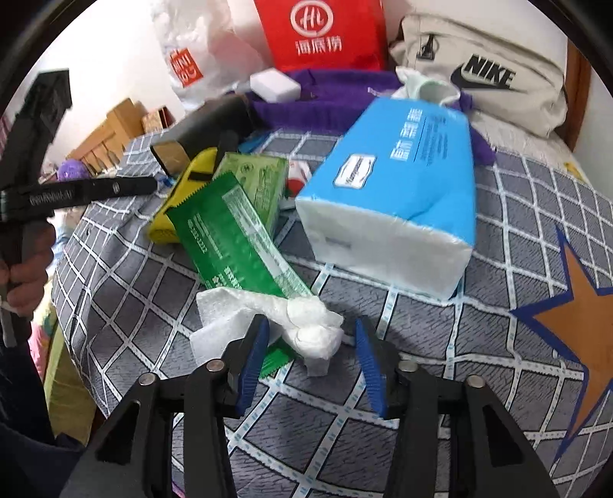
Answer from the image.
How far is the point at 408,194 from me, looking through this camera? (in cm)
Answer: 10
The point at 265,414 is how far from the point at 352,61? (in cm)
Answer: 51
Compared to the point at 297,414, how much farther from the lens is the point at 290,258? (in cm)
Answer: 6
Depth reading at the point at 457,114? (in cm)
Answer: 14
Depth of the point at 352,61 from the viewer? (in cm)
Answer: 32
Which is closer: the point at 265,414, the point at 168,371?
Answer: point at 265,414
